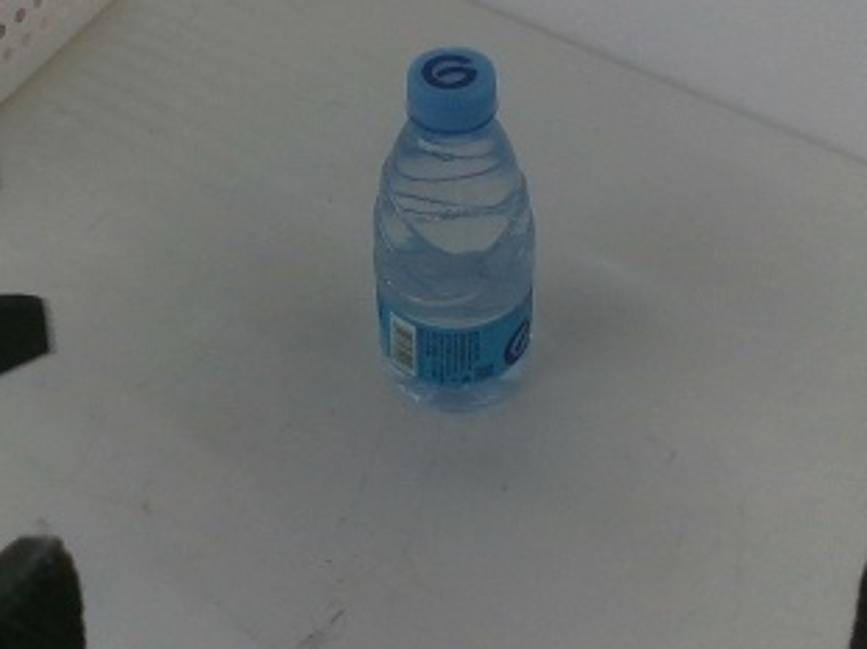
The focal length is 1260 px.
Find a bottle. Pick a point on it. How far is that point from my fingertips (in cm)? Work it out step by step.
Where the fingertips would meet: at (468, 633), depth ≈ 11.9 cm
Bottle: at (450, 210), depth ≈ 45.7 cm
Ahead = object depth − fingertip depth = 45.7 − 11.9 = 33.8 cm
Right of the fingertips ≈ 1.2 cm
Down from the fingertips ≈ -6.3 cm
Straight-line distance = √(ahead² + right² + down²) = √(33.8² + 1.2² + (-6.3)²) = 34.4 cm
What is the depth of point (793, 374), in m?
0.574
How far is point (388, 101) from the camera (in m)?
0.694
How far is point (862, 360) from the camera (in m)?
0.579
